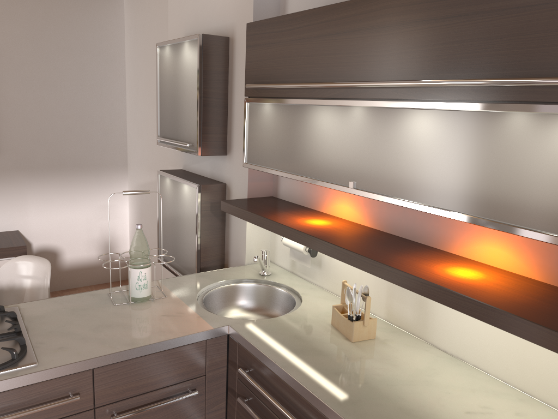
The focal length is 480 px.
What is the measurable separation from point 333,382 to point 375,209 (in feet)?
2.36

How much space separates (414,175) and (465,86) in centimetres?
28

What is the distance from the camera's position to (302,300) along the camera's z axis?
208 centimetres

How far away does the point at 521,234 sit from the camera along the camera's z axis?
3.61 ft

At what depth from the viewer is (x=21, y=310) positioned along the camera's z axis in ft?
6.10

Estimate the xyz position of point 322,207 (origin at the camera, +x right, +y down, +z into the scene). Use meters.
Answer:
(0.20, -0.01, 2.18)

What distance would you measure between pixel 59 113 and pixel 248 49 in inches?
107

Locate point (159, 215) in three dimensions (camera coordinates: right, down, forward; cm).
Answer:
(-75, 4, 304)

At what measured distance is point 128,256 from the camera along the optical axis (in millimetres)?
4682

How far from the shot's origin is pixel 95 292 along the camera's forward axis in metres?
2.07

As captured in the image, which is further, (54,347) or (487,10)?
(54,347)

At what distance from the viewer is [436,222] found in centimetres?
167

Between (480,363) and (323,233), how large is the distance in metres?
0.68

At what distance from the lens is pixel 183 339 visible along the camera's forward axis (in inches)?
67.5

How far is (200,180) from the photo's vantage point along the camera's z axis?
2673 millimetres

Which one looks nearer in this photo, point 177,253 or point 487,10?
point 487,10

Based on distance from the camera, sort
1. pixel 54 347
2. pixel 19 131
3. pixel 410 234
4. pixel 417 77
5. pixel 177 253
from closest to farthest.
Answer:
pixel 417 77
pixel 54 347
pixel 410 234
pixel 177 253
pixel 19 131

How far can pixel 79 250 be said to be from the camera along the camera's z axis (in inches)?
174

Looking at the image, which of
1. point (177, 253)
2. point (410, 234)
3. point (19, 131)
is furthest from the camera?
point (19, 131)

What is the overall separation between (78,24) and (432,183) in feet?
12.3

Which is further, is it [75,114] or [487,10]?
[75,114]

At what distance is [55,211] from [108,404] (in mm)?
3035

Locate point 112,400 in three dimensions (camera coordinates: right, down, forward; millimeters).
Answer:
(-553, 633, 1606)
